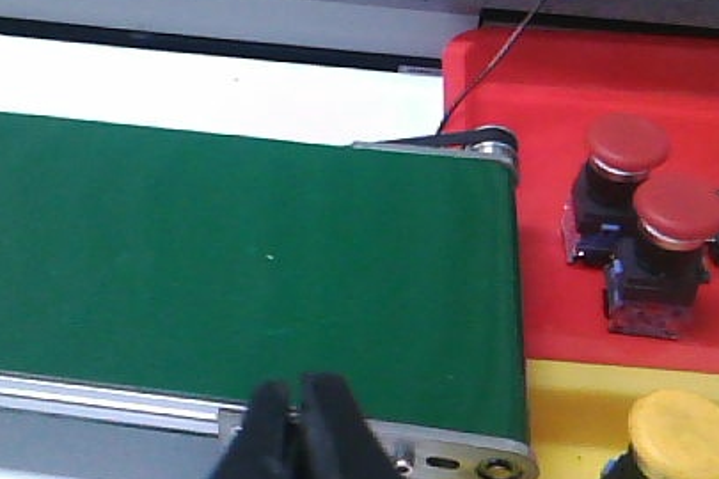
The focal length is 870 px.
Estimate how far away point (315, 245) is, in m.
0.370
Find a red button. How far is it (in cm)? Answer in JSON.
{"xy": [629, 144], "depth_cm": 40.9}
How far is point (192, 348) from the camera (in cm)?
33.0
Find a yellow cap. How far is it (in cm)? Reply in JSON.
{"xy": [689, 446], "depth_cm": 29.2}
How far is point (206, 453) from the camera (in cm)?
37.0
